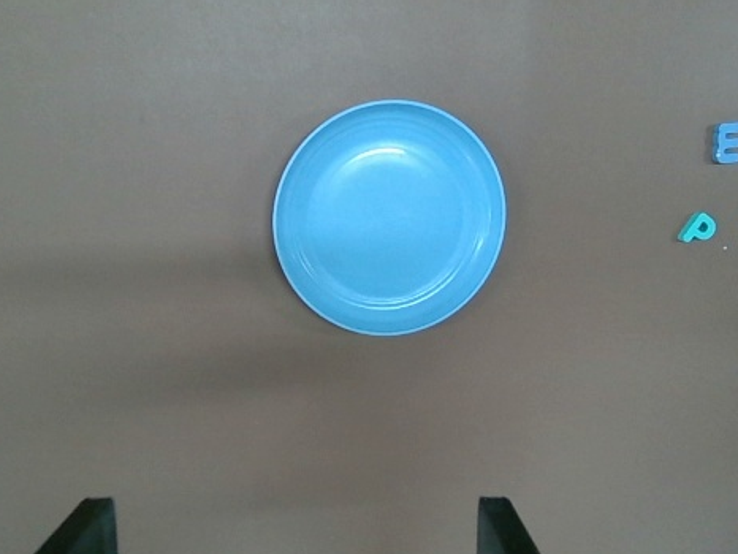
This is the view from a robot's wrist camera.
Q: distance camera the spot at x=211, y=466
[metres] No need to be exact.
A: about 0.56 m
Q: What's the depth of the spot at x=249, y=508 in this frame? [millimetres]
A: about 578 mm
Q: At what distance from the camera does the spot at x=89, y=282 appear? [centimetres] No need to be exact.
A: about 50 cm
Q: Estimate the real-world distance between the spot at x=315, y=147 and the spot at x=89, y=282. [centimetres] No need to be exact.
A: about 22 cm
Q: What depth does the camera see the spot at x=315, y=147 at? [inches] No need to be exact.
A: about 20 in
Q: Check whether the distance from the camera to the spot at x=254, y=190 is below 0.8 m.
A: yes
